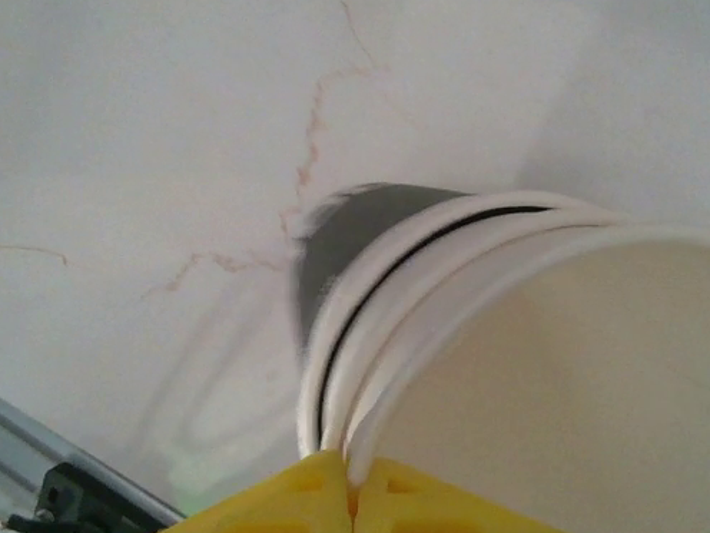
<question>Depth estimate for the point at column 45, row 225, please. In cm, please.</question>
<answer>It's roughly 30.4 cm from the lens.</answer>
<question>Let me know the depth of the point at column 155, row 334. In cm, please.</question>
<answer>29.0 cm.</answer>
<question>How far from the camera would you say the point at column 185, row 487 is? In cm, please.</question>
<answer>About 29.6 cm.</answer>
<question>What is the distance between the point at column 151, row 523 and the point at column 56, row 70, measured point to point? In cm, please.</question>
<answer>Looks like 24.8 cm.</answer>
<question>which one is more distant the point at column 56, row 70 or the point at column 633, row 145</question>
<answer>Probably the point at column 56, row 70.</answer>
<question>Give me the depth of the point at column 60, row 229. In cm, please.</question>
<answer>It's roughly 30.1 cm from the lens.</answer>
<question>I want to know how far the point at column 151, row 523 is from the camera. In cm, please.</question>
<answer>30.6 cm, roughly.</answer>
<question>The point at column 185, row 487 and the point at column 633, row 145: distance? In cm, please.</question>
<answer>Somewhere around 26.8 cm.</answer>
